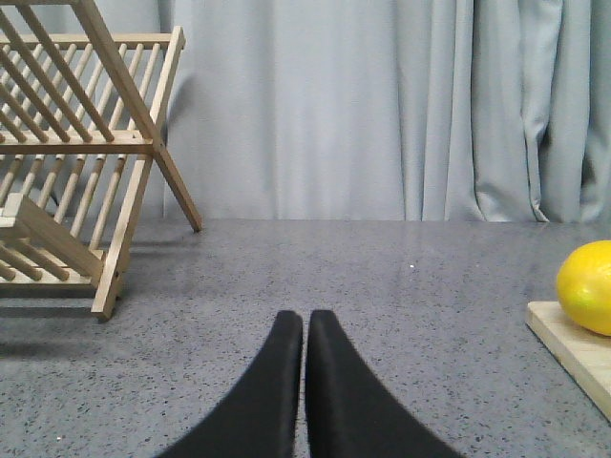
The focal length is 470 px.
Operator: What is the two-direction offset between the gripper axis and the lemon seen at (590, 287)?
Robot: The gripper should go 19.0 centimeters to the right and 8.6 centimeters down.
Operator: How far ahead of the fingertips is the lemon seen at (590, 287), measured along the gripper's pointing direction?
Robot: Estimated 17.5 centimeters.
